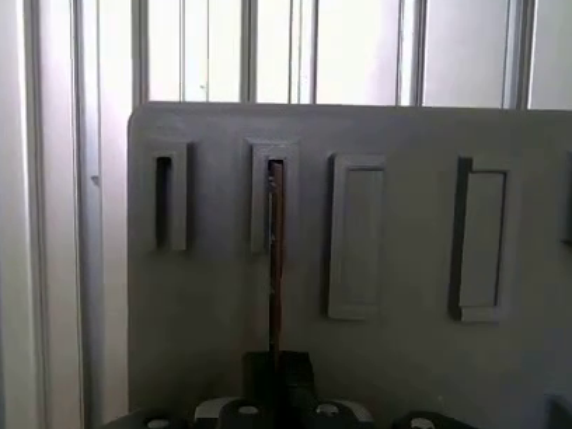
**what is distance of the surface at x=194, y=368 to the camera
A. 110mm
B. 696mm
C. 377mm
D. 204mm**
D. 204mm

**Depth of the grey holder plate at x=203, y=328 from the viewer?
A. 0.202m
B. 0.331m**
A. 0.202m

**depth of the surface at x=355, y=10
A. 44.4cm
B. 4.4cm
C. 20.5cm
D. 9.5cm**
C. 20.5cm

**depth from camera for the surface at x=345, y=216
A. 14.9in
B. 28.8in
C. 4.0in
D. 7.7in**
D. 7.7in

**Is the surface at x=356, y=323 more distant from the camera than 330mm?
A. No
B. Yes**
A. No

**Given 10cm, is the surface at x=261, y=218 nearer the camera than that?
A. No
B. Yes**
A. No

